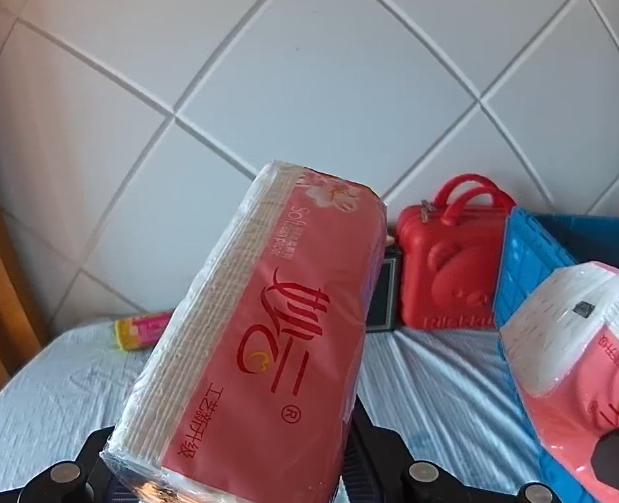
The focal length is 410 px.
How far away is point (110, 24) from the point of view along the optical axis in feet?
2.032

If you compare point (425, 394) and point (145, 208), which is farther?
point (145, 208)

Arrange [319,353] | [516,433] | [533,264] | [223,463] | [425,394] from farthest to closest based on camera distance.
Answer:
[425,394] → [516,433] → [533,264] → [319,353] → [223,463]

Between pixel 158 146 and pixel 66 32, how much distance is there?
0.317 metres

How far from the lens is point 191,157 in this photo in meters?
0.761

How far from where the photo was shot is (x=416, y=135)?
771mm

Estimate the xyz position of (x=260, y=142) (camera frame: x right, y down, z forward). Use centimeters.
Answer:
(-9.0, -21.1, 76.0)

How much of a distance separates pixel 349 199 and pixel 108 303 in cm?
92.9

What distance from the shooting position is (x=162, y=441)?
67mm

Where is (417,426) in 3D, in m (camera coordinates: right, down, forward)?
(0.183, 0.278, 0.601)

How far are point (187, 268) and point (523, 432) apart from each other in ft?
2.475

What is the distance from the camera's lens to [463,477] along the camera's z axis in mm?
505

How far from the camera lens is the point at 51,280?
33.83 inches

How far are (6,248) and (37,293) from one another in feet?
0.623

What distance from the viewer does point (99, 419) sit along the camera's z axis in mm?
612

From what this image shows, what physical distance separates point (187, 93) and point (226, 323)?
0.721 meters

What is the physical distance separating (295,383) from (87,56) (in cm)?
81.1

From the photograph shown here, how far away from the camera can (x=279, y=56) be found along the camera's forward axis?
27.02 inches

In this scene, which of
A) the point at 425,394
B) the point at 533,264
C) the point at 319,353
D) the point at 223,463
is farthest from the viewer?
the point at 425,394

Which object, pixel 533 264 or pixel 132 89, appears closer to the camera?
pixel 533 264

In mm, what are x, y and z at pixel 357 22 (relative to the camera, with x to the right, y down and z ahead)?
(102, -422, 664)

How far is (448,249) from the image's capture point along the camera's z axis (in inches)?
27.49

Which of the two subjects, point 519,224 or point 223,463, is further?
point 519,224
